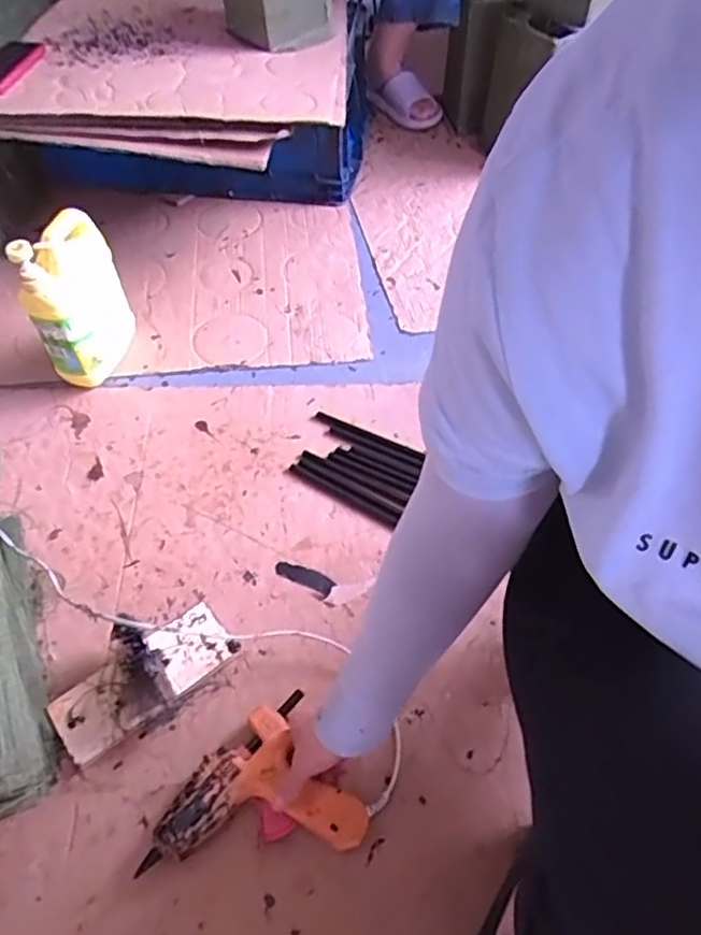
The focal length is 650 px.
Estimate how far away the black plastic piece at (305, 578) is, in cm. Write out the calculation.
Opposite edges: (278, 562), (331, 591)
Physical size ≈ 7.6 cm
Apparent size = √((331 - 278)² + (591 - 562)²) = 60 px
Depth = focal length · physical size / apparent size = 650 · 7.6 / 60 = 82.3 cm
